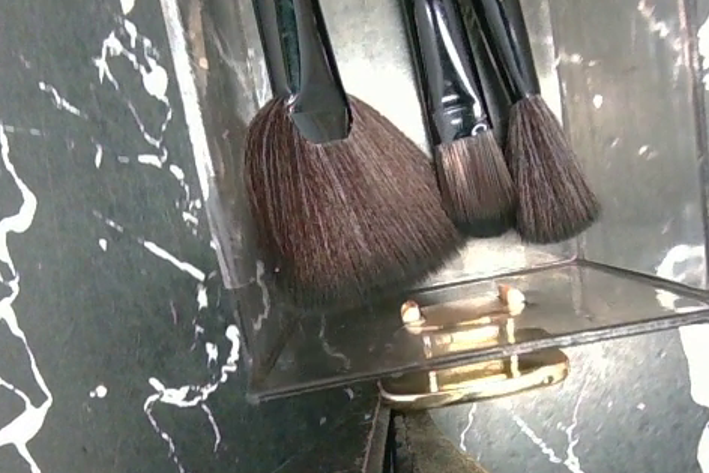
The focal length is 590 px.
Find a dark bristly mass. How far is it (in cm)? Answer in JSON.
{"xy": [353, 227], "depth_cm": 13.4}
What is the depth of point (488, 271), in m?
0.155
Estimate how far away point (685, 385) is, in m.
0.167
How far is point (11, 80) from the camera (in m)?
0.142
